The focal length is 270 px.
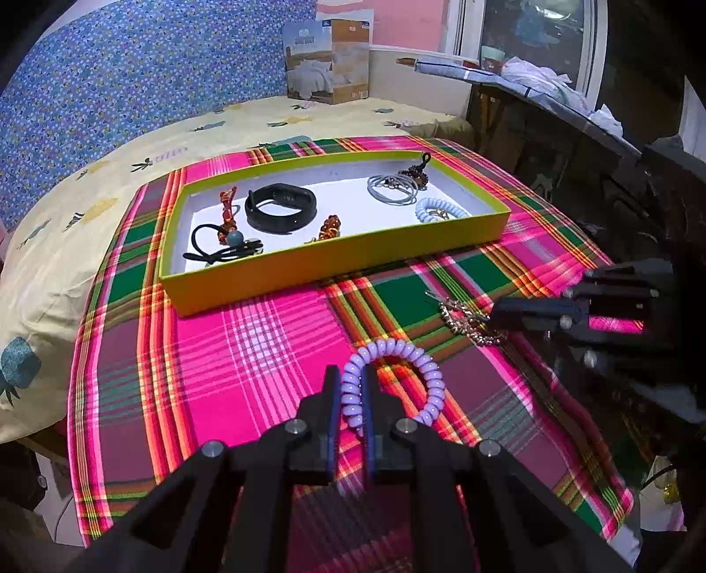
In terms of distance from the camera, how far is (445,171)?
0.882ft

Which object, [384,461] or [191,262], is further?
[191,262]

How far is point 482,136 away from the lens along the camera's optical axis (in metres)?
0.808

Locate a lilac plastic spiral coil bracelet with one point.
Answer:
[397,375]

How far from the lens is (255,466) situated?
60 millimetres

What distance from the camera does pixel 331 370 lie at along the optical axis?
0.114 meters

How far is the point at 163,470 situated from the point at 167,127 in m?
1.399

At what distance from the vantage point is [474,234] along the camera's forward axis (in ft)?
0.670

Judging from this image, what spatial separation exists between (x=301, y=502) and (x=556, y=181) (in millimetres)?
1509

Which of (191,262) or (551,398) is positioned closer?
(551,398)

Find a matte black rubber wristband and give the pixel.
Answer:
[281,214]

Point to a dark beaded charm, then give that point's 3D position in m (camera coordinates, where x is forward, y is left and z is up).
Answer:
(415,174), at (0.272, -0.073, 0.142)

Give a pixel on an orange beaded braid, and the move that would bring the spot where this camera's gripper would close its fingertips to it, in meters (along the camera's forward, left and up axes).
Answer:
(227,207), offset (0.091, 0.112, 0.122)

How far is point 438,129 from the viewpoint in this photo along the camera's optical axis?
85.3 cm

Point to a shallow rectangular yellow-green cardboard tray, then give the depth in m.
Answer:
(336, 260), 0.168 m

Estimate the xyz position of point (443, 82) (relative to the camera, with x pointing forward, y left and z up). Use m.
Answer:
(0.956, -0.465, 1.094)

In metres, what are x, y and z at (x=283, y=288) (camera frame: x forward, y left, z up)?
(0.169, 0.042, 0.009)

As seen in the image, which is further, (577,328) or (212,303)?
(212,303)

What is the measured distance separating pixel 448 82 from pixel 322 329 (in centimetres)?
144.1

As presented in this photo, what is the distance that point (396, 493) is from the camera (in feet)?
0.318

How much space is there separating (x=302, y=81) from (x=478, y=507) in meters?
1.711

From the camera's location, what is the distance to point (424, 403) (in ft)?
0.417

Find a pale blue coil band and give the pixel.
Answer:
(441, 210)
